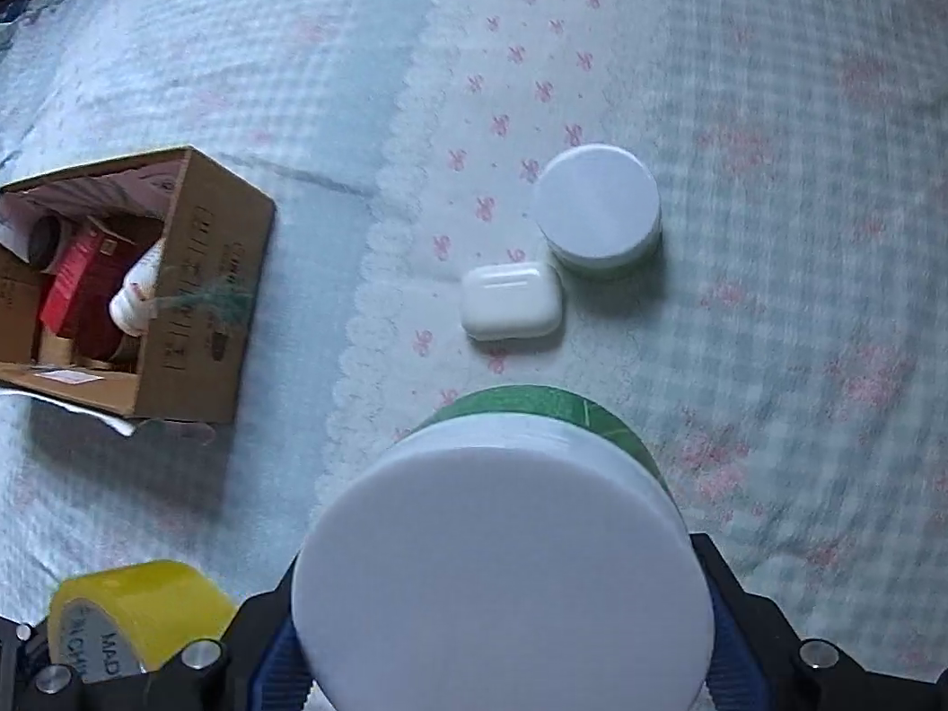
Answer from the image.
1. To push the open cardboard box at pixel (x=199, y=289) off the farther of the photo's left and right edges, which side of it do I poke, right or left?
left
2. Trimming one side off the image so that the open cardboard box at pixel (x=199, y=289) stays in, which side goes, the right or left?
right
